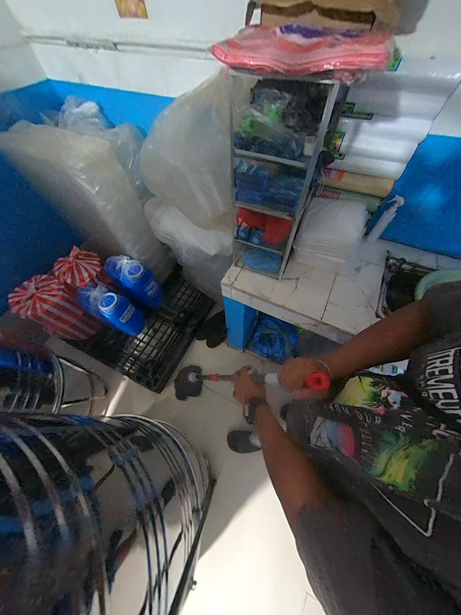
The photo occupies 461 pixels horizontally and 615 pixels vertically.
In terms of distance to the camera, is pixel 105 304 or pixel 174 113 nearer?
pixel 174 113

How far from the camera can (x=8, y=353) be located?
0.948m

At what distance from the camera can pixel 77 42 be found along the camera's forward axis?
102.7 centimetres

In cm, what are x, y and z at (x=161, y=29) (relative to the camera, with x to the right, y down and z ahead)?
(-30.9, -123.8, 89.9)

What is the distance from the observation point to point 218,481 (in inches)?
54.41

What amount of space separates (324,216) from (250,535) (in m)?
1.940

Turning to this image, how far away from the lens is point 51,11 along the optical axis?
93.9 centimetres

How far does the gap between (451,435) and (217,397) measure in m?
1.429

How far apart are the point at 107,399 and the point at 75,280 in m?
0.846

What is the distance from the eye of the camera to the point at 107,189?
44.86 inches

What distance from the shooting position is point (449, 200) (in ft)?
2.851

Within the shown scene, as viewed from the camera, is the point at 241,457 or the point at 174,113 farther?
the point at 241,457

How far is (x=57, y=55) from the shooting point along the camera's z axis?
1.098 meters

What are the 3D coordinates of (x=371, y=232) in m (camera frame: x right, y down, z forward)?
(0.712, -0.379, 1.017)

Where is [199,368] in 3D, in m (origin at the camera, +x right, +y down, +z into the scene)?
(-0.240, 0.475, 1.566)

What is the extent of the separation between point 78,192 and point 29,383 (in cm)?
106.7

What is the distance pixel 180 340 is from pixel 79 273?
88.1cm

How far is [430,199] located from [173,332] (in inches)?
69.11

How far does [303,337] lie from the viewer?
1322mm

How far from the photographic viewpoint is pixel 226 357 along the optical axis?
172.5 centimetres
